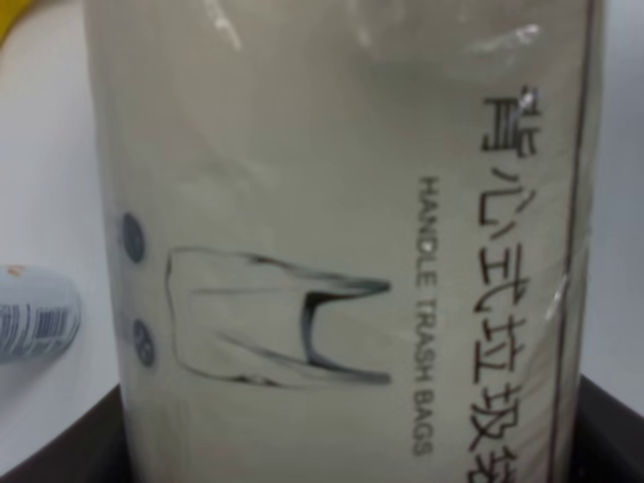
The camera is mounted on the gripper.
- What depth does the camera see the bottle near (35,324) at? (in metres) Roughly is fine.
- The bottle near (35,324) has a depth from the camera of 0.29 m.
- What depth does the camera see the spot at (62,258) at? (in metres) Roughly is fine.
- The spot at (62,258) has a depth from the camera of 0.34 m.
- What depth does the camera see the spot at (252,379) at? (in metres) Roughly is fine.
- The spot at (252,379) has a depth from the camera of 0.06 m.
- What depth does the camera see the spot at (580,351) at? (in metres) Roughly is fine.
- The spot at (580,351) has a depth from the camera of 0.25 m.
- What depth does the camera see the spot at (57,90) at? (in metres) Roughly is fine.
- The spot at (57,90) has a depth from the camera of 0.35 m.
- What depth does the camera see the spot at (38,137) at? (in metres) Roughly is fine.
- The spot at (38,137) has a depth from the camera of 0.35 m.
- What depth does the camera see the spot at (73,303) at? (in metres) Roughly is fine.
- The image puts the spot at (73,303) at a depth of 0.32 m.
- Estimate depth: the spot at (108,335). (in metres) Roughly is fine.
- Along the camera's viewing axis, the spot at (108,335) is 0.33 m out.
